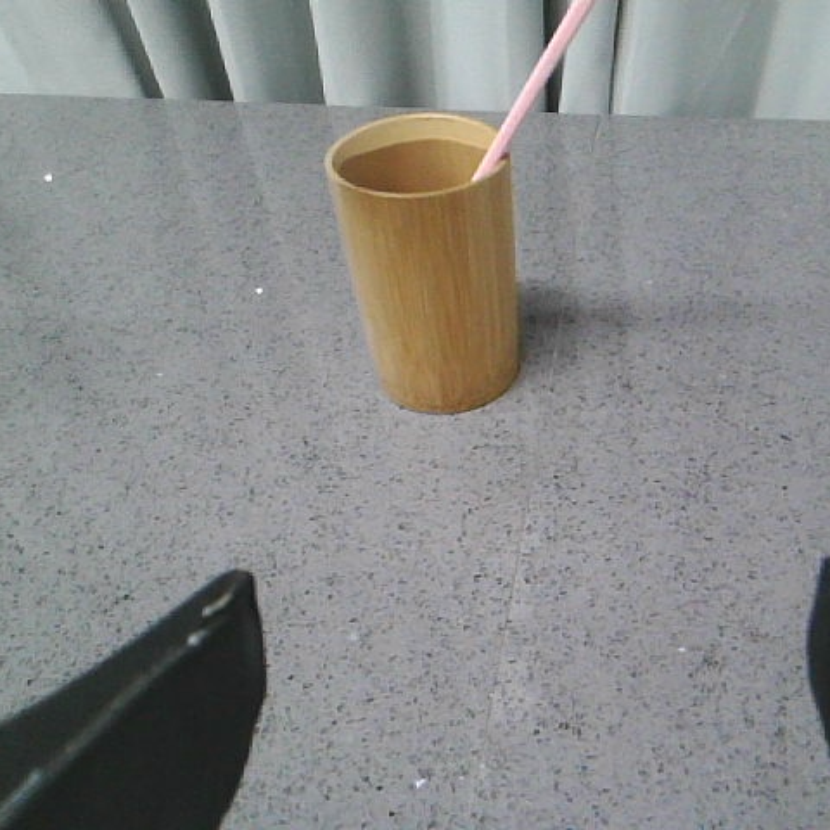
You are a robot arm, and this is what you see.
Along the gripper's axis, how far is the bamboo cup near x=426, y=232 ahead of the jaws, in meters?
I'd say 0.266 m.
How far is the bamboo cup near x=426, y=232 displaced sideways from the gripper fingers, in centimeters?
Maybe 5.1 cm left.
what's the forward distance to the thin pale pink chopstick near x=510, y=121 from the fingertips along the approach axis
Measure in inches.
Roughly 11.1 in.
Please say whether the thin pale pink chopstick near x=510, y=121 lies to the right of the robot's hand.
no
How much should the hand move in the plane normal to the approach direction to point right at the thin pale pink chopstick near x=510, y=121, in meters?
Go 0.015 m left and 0.052 m up.
